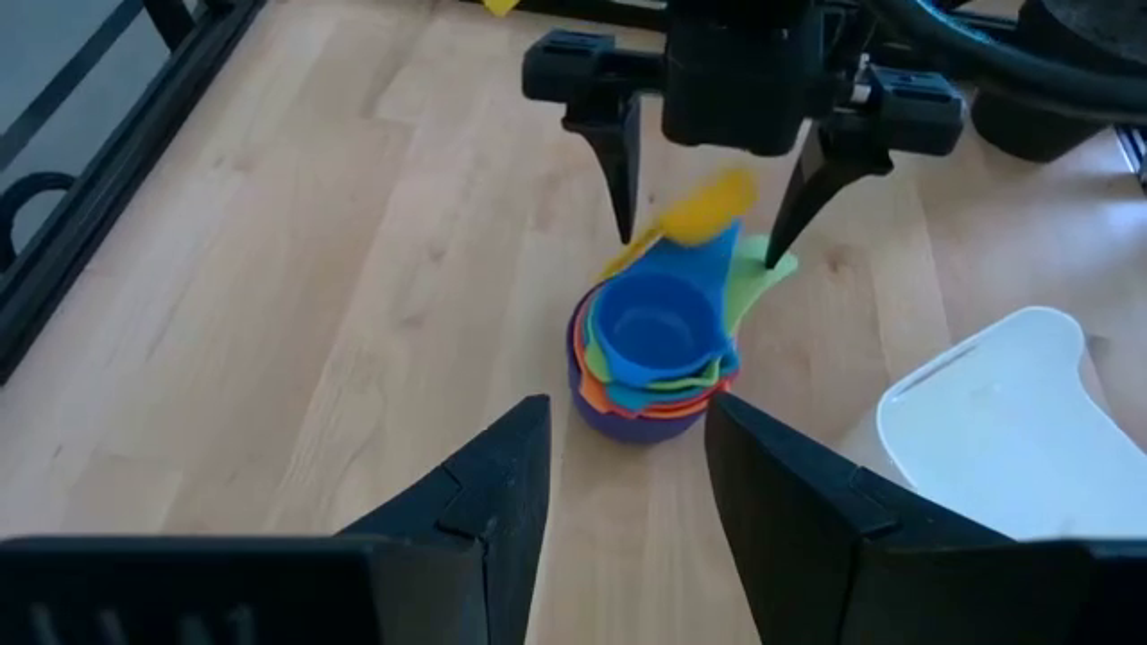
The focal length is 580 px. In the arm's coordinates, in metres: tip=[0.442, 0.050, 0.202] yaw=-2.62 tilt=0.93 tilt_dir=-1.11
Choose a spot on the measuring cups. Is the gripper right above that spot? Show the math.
Measuring cups: at (655, 350)
Where the gripper would land: (567, 593)
Error right in the picture ≈ 0.038 m
Error up in the picture ≈ 0.100 m
Picture right, in the arm's axes = (cos(yaw), sin(yaw)) = (cos(-2.62), sin(-2.62)) = (-0.867, -0.498)
Picture up, in the arm's axes = (-sin(yaw), cos(yaw)) = (0.498, -0.867)
Move = error right × picture right + error up × picture up = 0.038 × (-0.867, -0.498) + 0.100 × (0.498, -0.867) = (0.017, -0.106) m
Target = tip + move = (0.442, 0.050) + (0.017, -0.106) = (0.459, -0.056) m
Length of the move = √(0.017² + (-0.106)²) = 0.107 m
Lined up (within 0.02 m)? 0.107 ≥ 0.02, so no
